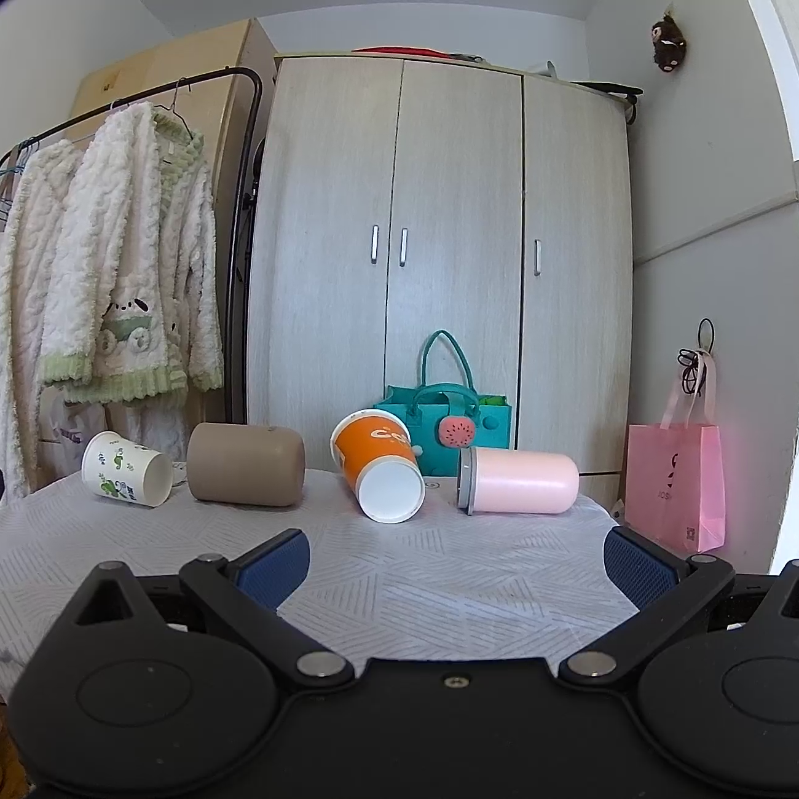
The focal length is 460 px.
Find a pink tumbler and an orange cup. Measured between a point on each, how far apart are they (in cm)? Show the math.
Pink tumbler: pixel (498, 481), depth ≈ 41.4 cm
Orange cup: pixel (369, 445), depth ≈ 41.7 cm
Gap across the image ≈ 12.3 cm
Depth gap = 41.7 − 41.4 = 0.3 cm
Distance = √(gap across the image² + depth gap²) = √(12.3² + 0.3²) = 12.3 cm
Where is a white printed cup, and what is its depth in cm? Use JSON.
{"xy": [123, 470], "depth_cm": 34.0}
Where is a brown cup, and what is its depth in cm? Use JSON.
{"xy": [242, 464], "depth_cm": 37.5}
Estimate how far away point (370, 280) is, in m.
1.08
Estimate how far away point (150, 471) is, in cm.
35.2
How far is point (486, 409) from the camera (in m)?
0.96
